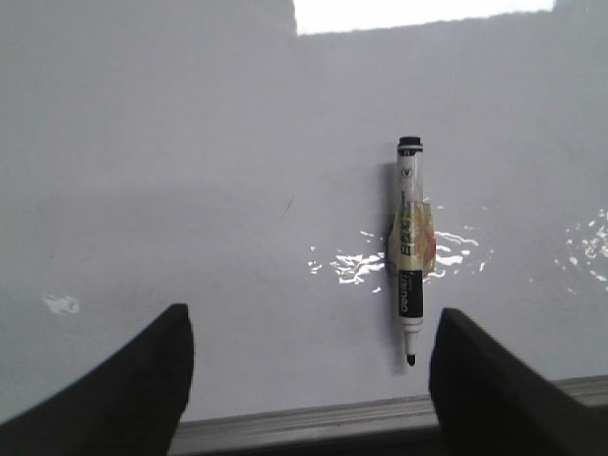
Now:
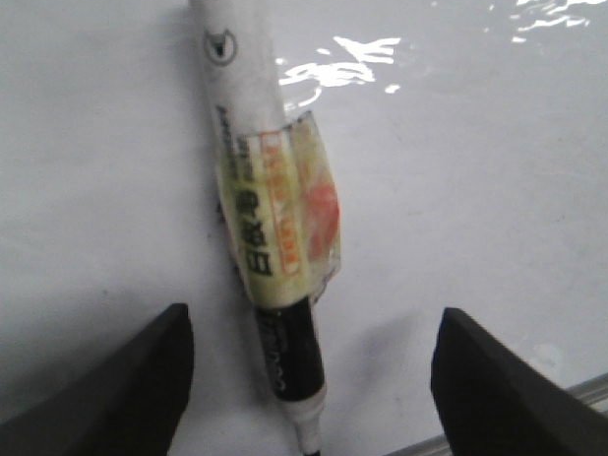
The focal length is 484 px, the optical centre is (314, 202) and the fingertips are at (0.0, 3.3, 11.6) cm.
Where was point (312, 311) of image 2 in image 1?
[422, 278]
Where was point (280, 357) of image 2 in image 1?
[407, 294]
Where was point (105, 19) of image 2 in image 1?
[358, 163]
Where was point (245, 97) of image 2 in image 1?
[412, 188]
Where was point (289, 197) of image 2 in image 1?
[421, 226]
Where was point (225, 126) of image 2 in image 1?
[403, 197]
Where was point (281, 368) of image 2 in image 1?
[407, 300]
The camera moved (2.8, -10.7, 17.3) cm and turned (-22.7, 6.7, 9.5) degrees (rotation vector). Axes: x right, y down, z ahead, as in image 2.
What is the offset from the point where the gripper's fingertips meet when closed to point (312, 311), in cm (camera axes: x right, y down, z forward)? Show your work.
Match in image 1: (422, 278)
Lens distortion: small
With the camera's turn undone = (422, 278) rotated by (22.7, -6.7, -9.5) degrees = (360, 70)
Shift in y = 70 − 311 = -241 px
Pixels from centre = 70 − 202 = -132 px
Depth = (focal length × move down − pixels from centre × move ahead) ÷ shift = (484 × (-10.7) − (-132) × 17.3) ÷ (-241) = (-5178.8 − (-2283.6)) ÷ (-241) = -2895.2 ÷ (-241) = 12.0 cm
Right of the camera = (x − centre x) × depth ÷ focal length = (312 − 314) × 12.0 ÷ 484 = 0.0 cm
Down from the camera = (y − centre y) × depth ÷ focal length = (311 − 202) × 12.0 ÷ 484 = 2.7 cm
From the fingertips = (right, down, depth) − fingertips = (0.0, 2.7, 12.0) − (0.0, 3.3, 11.6) = (0.0, -0.6, 0.4) cm
Would closing now pinch that exact spot? maybe
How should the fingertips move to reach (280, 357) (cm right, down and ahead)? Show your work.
Match in image 1: (407, 294)
Lens distortion: small
With the camera's turn undone = (407, 294) rotated by (22.7, -6.7, -9.5) degrees = (347, 88)
Shift in y = 88 − 357 = -269 px
Pixels from centre = 88 − 202 = -114 px
Depth = (focal length × move down − pixels from centre × move ahead) ÷ shift = (484 × (-10.7) − (-114) × 17.3) ÷ (-269) = (-5178.8 − (-1972.2)) ÷ (-269) = -3206.6 ÷ (-269) = 11.9 cm
Right of the camera = (x − centre x) × depth ÷ focal length = (280 − 314) × 11.9 ÷ 484 = -0.8 cm
Down from the camera = (y − centre y) × depth ÷ focal length = (357 − 202) × 11.9 ÷ 484 = 3.8 cm
From the fingertips = (right, down, depth) − fingertips = (-0.8, 3.8, 11.9) − (0.0, 3.3, 11.6) = (-0.8, 0.5, 0.3) cm
Would closing now pinch that exact spot? yes
